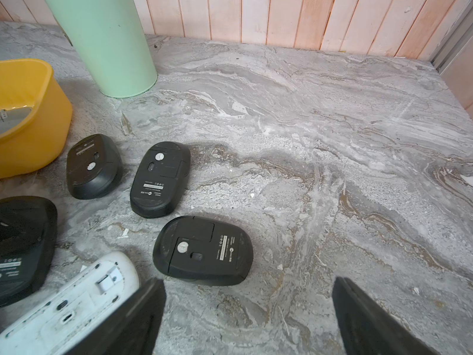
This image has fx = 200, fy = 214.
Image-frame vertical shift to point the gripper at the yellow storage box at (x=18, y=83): up
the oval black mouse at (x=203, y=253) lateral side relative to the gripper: left
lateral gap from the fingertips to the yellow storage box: left 35.6 centimetres
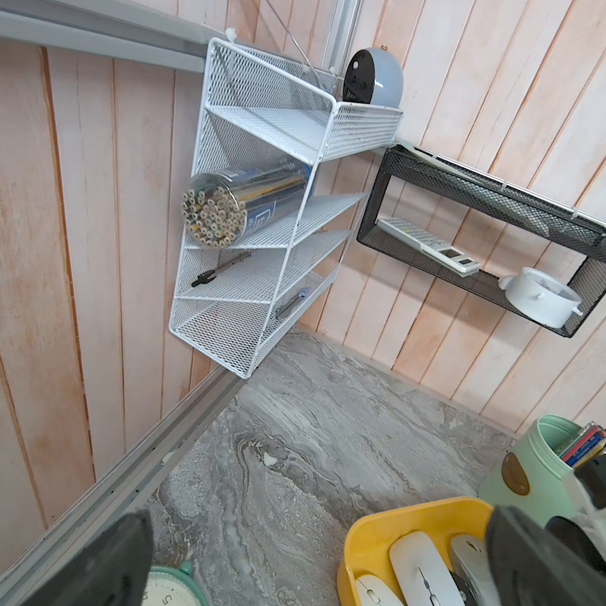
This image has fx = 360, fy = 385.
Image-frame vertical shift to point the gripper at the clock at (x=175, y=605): down
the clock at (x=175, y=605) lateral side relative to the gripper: left
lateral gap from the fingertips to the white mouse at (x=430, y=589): right 11.7 centimetres
